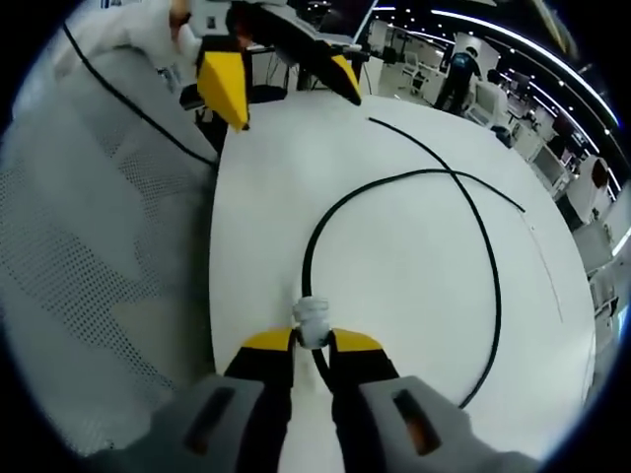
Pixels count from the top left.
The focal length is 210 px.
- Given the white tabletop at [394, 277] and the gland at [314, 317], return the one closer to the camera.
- The gland.
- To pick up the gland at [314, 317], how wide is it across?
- Approximately 0.7in.
